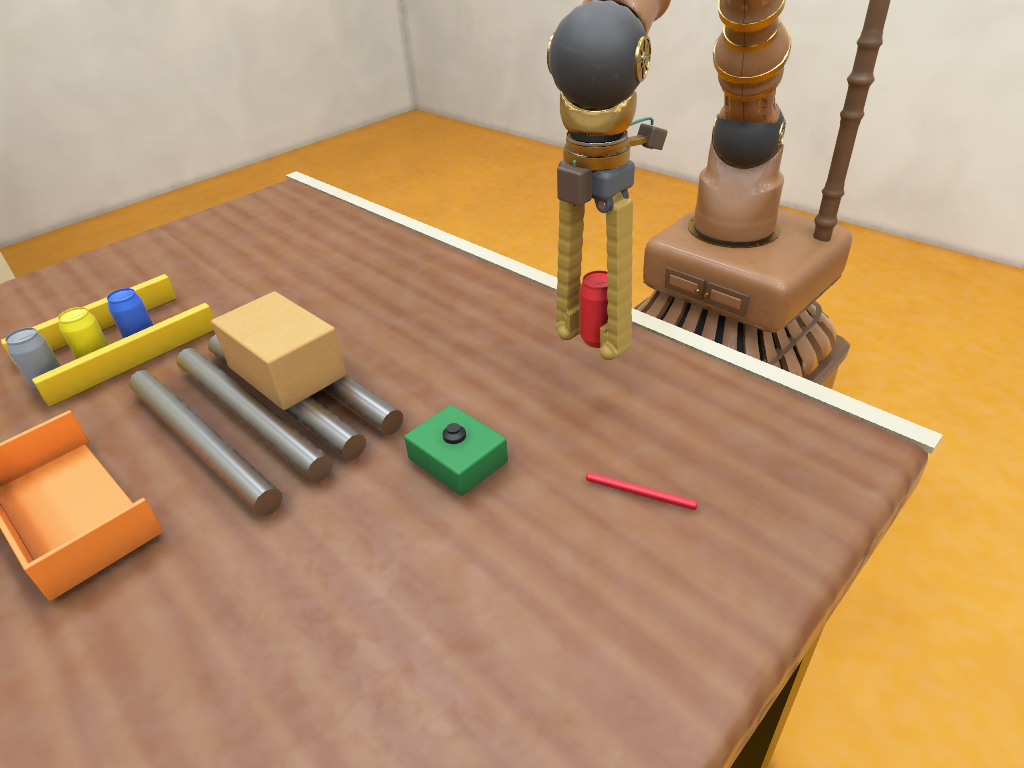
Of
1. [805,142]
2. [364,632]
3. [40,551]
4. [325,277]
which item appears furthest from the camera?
[805,142]

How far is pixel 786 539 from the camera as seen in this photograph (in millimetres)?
722

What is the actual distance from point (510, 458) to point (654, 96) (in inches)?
126.36

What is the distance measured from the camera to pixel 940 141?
107.86 inches

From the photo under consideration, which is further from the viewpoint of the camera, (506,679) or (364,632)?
(364,632)

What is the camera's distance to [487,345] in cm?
103.4

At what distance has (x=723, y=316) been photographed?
1626 mm

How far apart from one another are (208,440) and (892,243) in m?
3.02

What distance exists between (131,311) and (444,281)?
490 millimetres

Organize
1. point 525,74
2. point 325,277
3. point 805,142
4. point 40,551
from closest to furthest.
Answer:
point 40,551, point 325,277, point 805,142, point 525,74

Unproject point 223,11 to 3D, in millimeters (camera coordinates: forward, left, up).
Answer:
(3756, 1584, 2046)

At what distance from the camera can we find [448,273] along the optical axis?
47.87 inches

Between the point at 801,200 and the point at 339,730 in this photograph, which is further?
the point at 801,200

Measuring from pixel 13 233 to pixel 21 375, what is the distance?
309.8cm

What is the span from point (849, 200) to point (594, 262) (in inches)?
47.73

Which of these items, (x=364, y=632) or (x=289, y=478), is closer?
(x=364, y=632)

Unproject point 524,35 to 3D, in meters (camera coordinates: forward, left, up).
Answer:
(3.930, -0.072, 2.003)

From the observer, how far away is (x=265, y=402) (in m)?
0.95

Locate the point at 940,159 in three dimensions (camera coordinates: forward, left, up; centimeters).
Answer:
(277.0, -173.6, 90.9)

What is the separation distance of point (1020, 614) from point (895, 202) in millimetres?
1983

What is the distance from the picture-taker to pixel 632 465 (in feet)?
2.69

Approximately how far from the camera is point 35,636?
680 millimetres

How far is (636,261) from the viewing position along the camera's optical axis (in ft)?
9.76
